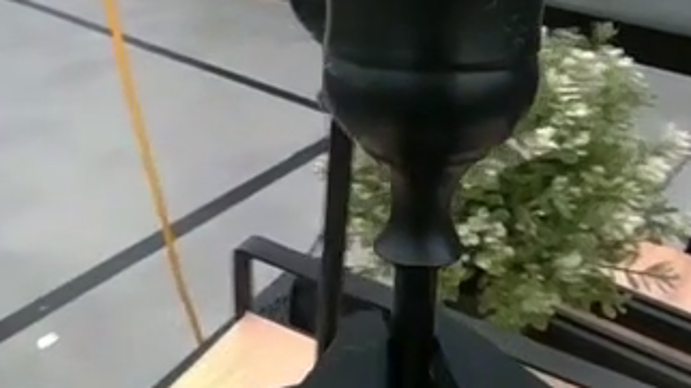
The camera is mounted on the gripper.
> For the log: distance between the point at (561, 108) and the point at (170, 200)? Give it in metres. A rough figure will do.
2.0 meters.
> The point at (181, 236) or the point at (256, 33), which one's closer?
The point at (181, 236).
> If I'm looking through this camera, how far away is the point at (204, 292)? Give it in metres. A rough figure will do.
1.8 meters.
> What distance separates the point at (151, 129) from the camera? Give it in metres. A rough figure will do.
2.6 meters.
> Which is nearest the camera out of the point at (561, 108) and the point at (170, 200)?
The point at (561, 108).
